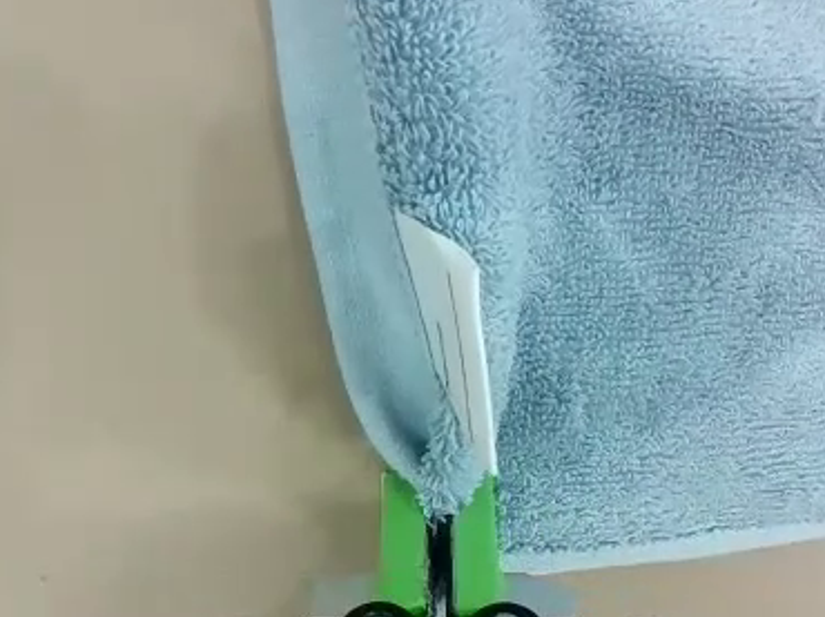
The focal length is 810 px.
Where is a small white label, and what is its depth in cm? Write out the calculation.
Pixel: (442, 270)
Edges: (433, 233), (494, 470)
Apparent span = sqrt((494 - 433)^2 + (470 - 233)^2) = 245 px
True span: about 4.0 cm
Depth = focal length * true span / apparent span = 810 * 4.0 / 245 = 13.2 cm
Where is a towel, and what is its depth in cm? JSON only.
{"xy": [730, 63], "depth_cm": 12.9}
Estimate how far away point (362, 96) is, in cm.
12.3
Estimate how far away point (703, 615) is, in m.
0.175
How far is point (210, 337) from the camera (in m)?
0.143
